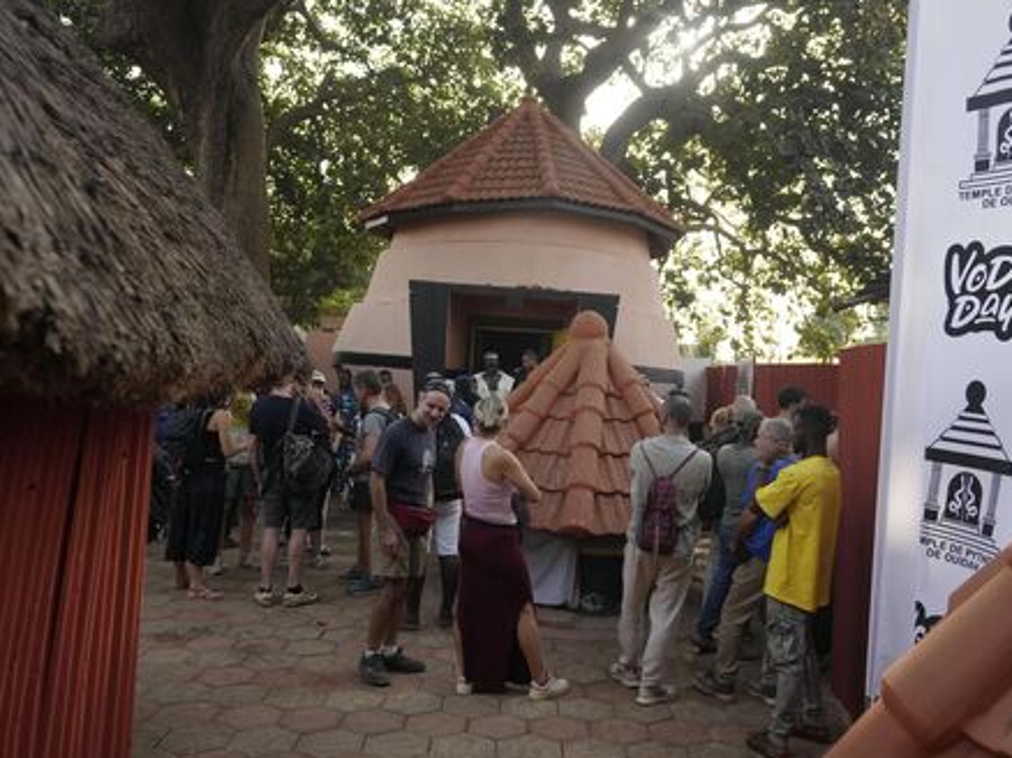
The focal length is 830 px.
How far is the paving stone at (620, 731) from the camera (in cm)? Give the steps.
Endpoints: (588, 727), (647, 733)
Actual size ≈ 36.9 cm
Size in the image = √((647 − 588)² + (733 − 727)²) = 59 px
Distance = focal length × actual size ÷ size in the image = 830 × 36.9 ÷ 59 = 519.1 cm
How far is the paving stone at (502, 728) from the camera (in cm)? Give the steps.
Endpoints: (469, 728), (527, 728)
Actual size ≈ 35.2 cm
Size in the image = 527 − 469 = 58 px
Distance = focal length × actual size ÷ size in the image = 830 × 35.2 ÷ 58 = 503.7 cm
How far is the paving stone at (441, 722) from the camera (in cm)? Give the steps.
Endpoints: (406, 721), (468, 723)
Actual size ≈ 37.5 cm
Size in the image = √((468 − 406)² + (723 − 721)²) = 62 px
Distance = focal length × actual size ÷ size in the image = 830 × 37.5 ÷ 62 = 502.0 cm
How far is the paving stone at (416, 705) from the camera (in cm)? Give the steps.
Endpoints: (383, 700), (441, 704)
Actual size ≈ 37.1 cm
Size in the image = √((441 − 383)² + (704 − 700)²) = 58 px
Distance = focal length × actual size ÷ size in the image = 830 × 37.1 ÷ 58 = 530.9 cm
